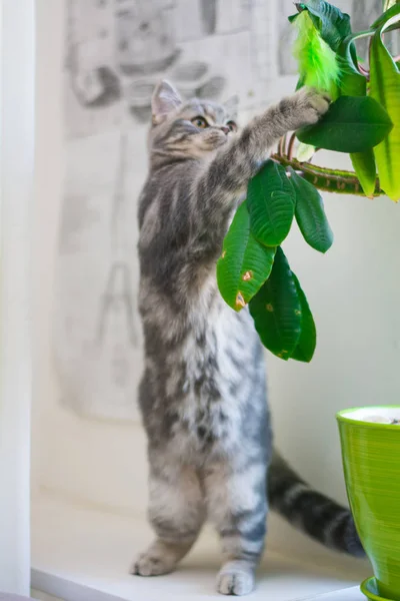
the grey tabby kitten at (213, 350) width, estimated ... 118 millimeters
estimated depth of the green feather toy ... 862 millimeters
distance from camera to the grey tabby kitten at (213, 350) ... 1078 millimeters
the green feather toy size along longest axis ... 77 millimeters
real length of the grey tabby kitten at (213, 350) ... 518 millimeters
